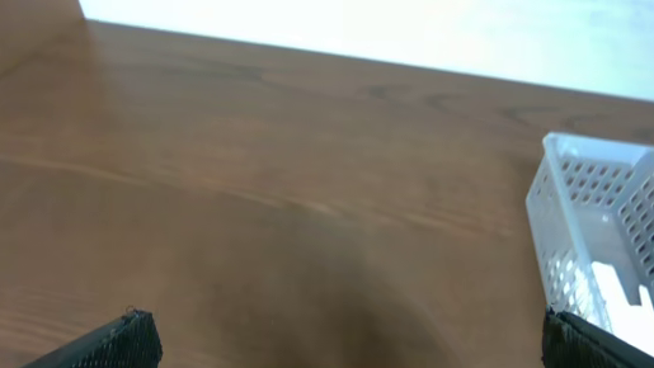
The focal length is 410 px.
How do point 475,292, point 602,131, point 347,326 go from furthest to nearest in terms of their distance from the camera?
point 602,131
point 475,292
point 347,326

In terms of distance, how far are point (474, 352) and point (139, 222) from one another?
34.2 cm

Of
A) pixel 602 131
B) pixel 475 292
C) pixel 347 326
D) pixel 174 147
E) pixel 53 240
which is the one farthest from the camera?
pixel 602 131

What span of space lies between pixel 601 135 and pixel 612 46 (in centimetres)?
14.4

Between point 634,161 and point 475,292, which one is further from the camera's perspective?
point 634,161

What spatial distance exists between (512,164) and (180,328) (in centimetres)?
41.9

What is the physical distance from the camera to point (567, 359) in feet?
0.267

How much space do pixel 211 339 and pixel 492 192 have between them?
1.115 feet

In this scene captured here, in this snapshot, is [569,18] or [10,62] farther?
[10,62]

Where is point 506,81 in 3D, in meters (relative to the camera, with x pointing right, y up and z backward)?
(0.289, 0.165, -0.652)

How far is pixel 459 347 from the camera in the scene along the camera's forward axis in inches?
13.50

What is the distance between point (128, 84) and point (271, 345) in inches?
17.68

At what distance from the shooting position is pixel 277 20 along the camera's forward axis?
2.217 feet

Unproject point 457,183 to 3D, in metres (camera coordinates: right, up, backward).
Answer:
(0.156, 0.001, -0.484)

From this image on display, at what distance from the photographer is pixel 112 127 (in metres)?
0.531

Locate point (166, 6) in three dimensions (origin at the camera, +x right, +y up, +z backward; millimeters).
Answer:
(-266, 295, -699)

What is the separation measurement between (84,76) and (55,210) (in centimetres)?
26.4

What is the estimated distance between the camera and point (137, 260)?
39.4 centimetres

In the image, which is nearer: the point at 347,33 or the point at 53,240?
the point at 53,240

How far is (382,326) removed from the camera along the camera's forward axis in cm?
35.5

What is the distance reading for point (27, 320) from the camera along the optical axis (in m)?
0.350

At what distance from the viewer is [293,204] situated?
0.450m

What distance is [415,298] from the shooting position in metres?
0.375
